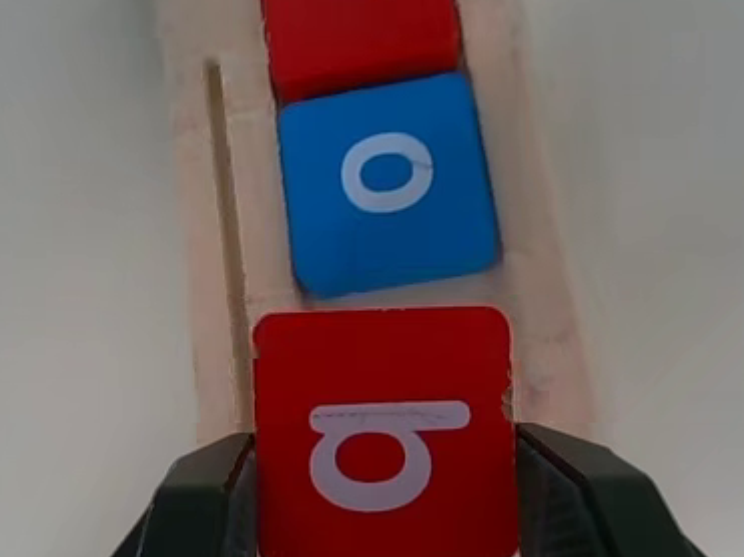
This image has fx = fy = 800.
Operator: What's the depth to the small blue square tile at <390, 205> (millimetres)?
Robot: 120 millimetres
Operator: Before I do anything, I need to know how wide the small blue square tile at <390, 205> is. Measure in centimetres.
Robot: 3.1 centimetres
